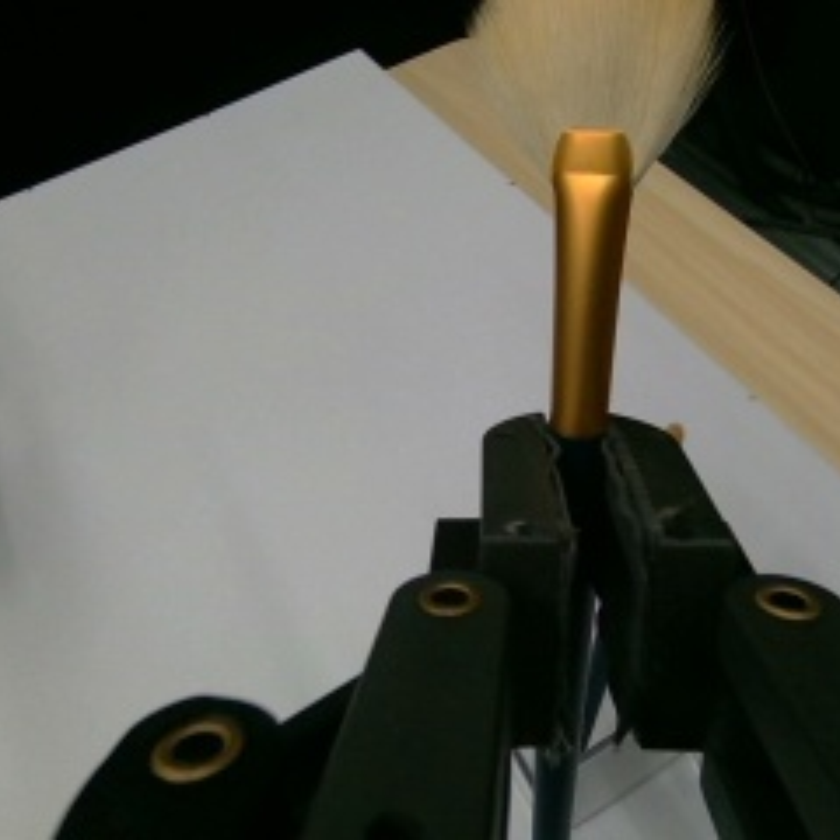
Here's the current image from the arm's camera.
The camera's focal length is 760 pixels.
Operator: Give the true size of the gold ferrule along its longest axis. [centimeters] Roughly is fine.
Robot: 4 cm
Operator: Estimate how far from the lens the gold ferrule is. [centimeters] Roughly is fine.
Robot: 8 cm
